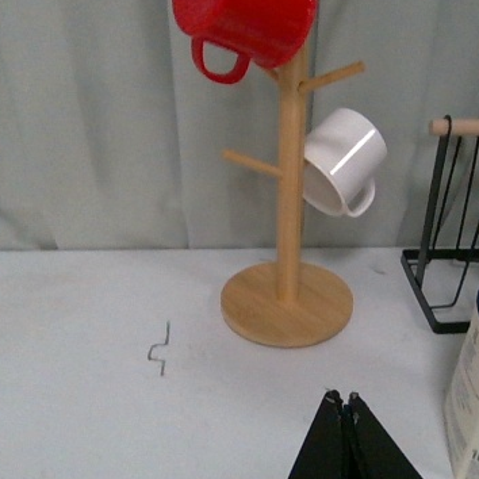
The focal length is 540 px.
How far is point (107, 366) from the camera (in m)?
0.446
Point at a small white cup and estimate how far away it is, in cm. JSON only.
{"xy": [344, 149], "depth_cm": 44.1}
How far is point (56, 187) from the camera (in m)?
0.527
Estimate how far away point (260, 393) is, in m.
0.425
